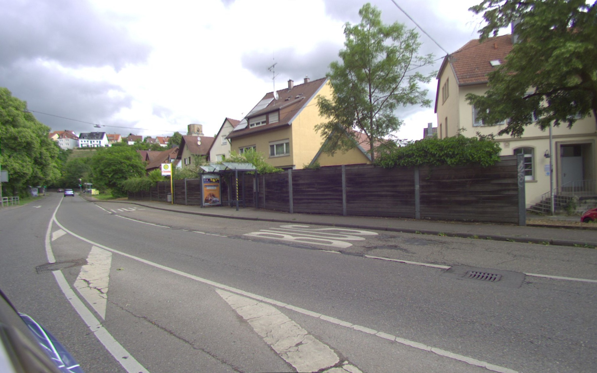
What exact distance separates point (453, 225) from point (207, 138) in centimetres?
5087

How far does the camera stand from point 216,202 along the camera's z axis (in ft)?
70.0

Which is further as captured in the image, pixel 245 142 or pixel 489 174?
pixel 245 142

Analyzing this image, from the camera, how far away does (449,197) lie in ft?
34.1

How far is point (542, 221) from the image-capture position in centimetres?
896

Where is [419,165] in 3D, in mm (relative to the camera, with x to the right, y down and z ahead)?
(4434, -677, 10939)

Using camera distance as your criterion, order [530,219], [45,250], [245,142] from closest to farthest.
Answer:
1. [45,250]
2. [530,219]
3. [245,142]

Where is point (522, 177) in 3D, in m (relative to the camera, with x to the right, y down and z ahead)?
(6.70, -0.22, 9.07)

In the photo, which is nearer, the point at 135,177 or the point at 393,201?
the point at 393,201

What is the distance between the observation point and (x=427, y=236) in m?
8.49

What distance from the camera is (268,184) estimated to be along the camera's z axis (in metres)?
17.1

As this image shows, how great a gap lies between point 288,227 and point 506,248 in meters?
6.75

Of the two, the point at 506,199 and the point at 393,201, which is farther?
the point at 393,201

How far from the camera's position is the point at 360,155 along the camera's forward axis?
24047 millimetres

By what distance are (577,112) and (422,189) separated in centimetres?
631

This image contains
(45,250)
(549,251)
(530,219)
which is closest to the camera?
(549,251)

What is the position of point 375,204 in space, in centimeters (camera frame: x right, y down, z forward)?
(319, 73, 1212)

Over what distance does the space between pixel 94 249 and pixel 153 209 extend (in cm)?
1745

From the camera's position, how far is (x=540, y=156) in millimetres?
19886

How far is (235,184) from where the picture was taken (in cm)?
2081

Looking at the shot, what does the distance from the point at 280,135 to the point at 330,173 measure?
16.1 m

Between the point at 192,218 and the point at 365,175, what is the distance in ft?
30.3

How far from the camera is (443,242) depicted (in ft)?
25.6
